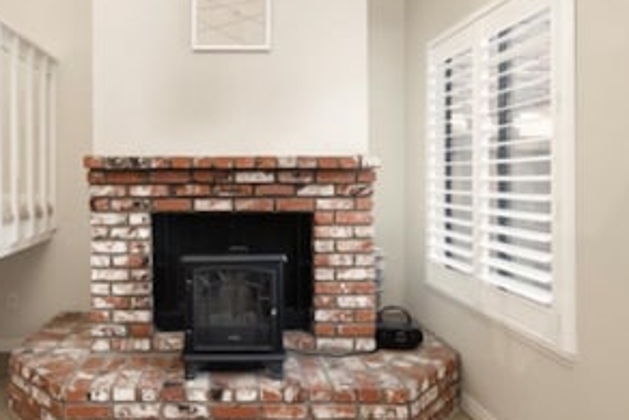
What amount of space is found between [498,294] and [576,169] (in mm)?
760

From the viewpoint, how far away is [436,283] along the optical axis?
351 cm

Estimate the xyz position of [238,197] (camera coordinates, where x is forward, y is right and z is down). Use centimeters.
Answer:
(301, -42, -7)

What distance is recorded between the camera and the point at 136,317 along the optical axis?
115 inches

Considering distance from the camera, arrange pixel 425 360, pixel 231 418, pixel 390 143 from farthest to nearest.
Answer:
pixel 390 143
pixel 425 360
pixel 231 418

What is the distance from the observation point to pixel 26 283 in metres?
3.54

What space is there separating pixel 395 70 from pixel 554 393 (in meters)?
2.29

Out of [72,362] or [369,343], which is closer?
[72,362]

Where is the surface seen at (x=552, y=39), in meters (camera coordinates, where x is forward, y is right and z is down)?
(2.29, 0.85, -0.64)

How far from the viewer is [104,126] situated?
9.66ft

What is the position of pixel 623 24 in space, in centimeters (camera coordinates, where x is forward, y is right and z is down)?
(197, 93, -58)

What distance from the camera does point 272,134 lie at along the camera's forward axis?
313cm

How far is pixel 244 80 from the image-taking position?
121 inches

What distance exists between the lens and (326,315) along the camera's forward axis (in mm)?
3141

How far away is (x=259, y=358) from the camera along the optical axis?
2696 millimetres

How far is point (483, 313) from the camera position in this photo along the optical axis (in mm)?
2921

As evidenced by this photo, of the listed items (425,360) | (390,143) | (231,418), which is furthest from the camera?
(390,143)

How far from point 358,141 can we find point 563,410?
153 centimetres

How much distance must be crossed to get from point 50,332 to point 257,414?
4.49ft

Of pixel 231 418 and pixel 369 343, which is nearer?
pixel 231 418

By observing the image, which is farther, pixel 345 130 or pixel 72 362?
pixel 345 130

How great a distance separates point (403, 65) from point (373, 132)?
489mm

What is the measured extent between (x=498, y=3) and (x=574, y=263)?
1177 mm
